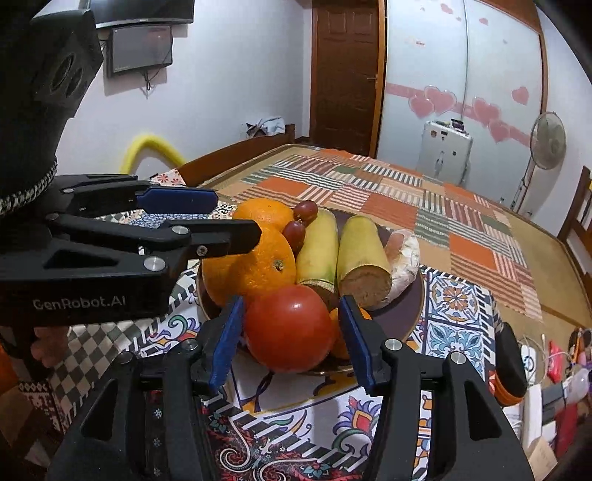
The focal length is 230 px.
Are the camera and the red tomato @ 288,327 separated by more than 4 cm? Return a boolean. True
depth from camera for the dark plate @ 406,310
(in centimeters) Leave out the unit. 15.4
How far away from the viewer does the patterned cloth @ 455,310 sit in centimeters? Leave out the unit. 17.4
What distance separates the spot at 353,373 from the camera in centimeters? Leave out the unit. 13.9
